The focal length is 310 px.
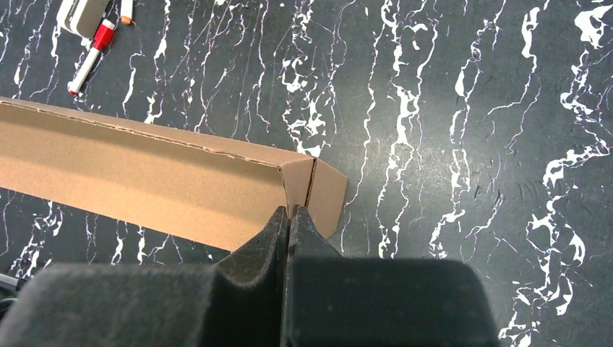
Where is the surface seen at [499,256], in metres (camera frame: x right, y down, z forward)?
(0.192, 0.080, 0.311)

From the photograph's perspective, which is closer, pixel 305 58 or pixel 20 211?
pixel 305 58

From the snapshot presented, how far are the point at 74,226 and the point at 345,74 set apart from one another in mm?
410

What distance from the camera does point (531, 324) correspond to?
30.1cm

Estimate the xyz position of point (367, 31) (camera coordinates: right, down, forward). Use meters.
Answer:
(0.068, -0.164, 0.353)

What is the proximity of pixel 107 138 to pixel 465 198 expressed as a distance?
0.318 meters

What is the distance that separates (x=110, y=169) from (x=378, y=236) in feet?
0.836

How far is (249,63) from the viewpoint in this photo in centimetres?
38.1

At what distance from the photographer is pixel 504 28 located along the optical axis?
32.2 cm

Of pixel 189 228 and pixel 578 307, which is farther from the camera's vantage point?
pixel 578 307

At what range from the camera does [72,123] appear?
0.646ft

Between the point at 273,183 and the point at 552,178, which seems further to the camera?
the point at 552,178

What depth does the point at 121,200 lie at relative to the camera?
192 mm

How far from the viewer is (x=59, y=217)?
1.404 ft

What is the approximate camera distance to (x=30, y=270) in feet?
1.422

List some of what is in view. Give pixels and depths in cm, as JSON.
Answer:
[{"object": "box", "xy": [144, 181], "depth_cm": 18.7}]

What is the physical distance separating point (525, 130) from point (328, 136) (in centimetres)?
20.1

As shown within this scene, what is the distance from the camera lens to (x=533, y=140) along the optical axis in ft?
1.019
